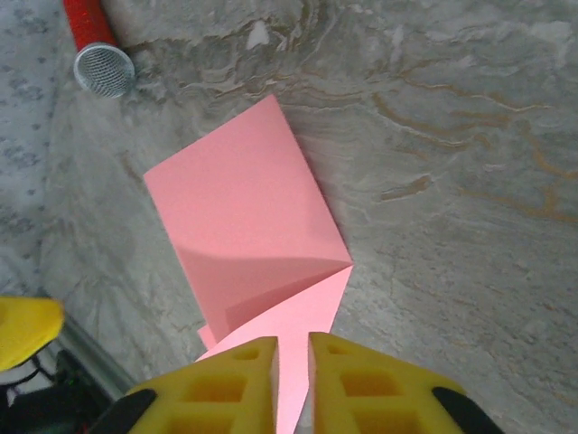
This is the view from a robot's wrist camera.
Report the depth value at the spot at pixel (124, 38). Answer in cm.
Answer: Roughly 38.8 cm.
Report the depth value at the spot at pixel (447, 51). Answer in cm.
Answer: Roughly 14.7 cm.
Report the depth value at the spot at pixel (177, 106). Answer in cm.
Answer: Roughly 30.0 cm.
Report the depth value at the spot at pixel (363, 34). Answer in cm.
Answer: Roughly 17.5 cm.
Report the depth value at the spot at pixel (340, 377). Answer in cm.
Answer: Roughly 6.9 cm.
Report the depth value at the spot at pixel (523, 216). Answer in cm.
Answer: Roughly 12.6 cm.
